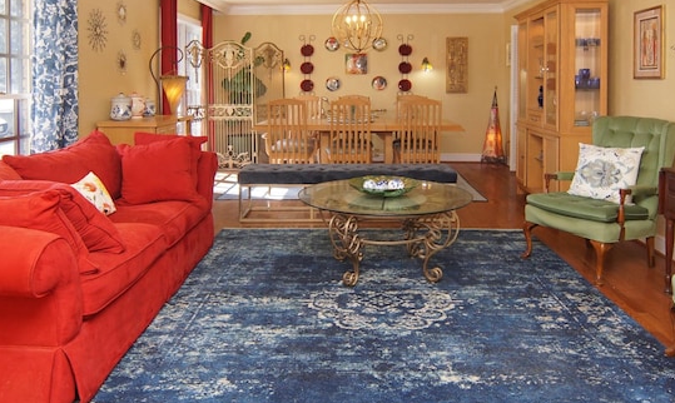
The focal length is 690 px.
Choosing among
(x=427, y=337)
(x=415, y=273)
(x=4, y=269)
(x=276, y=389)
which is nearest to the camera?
(x=4, y=269)

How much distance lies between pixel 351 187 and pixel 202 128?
210 inches

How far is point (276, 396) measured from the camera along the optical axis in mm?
2736

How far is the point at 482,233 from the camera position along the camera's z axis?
5707mm

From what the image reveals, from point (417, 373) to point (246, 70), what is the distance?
7794 mm

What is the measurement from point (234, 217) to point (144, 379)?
3.60 metres

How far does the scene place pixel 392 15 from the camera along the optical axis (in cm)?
1063

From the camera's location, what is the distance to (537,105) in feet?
23.1

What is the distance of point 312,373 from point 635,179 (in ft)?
9.94

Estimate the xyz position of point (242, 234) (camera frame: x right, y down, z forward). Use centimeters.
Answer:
(-78, 27, 565)

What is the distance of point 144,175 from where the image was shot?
14.6 feet

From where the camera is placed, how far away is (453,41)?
35.0ft

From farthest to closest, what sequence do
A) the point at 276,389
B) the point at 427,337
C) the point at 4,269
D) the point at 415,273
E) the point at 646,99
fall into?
the point at 646,99 > the point at 415,273 > the point at 427,337 > the point at 276,389 > the point at 4,269

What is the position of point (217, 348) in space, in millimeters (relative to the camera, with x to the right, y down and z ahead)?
(-563, 688, 3226)

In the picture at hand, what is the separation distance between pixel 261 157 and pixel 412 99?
144 inches

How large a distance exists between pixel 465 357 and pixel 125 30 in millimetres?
5389

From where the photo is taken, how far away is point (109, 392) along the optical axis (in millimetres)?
2763

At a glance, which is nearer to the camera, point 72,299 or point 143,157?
point 72,299

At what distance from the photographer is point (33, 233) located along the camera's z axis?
2404 mm

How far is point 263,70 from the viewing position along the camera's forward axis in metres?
10.8

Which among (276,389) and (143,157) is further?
(143,157)

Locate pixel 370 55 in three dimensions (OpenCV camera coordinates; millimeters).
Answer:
(508, -2282, 10722)

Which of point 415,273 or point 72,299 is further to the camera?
point 415,273
